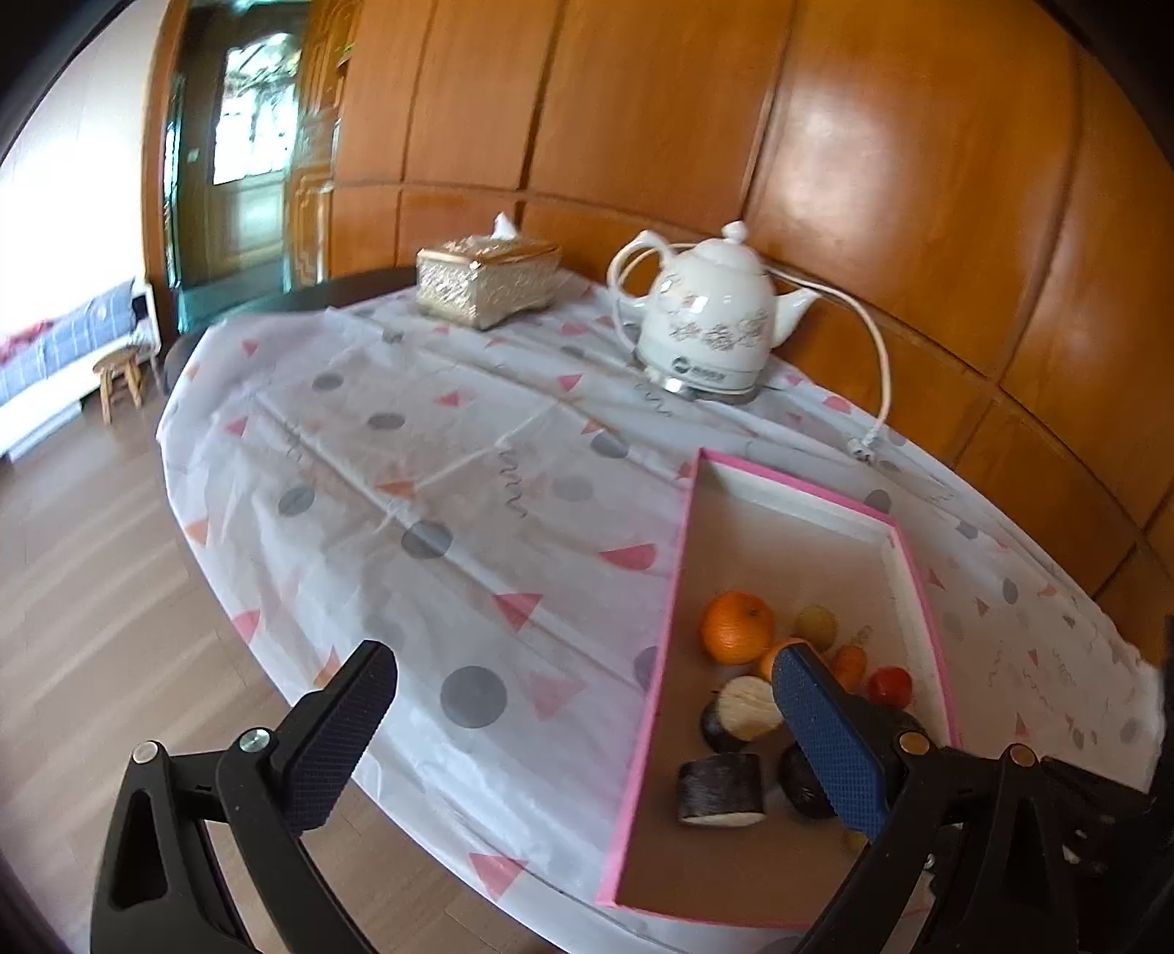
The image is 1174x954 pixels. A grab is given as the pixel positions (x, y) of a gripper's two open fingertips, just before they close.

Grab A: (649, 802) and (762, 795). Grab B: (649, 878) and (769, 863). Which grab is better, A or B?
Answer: A

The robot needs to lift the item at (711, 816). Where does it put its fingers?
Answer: [[648, 752], [772, 840]]

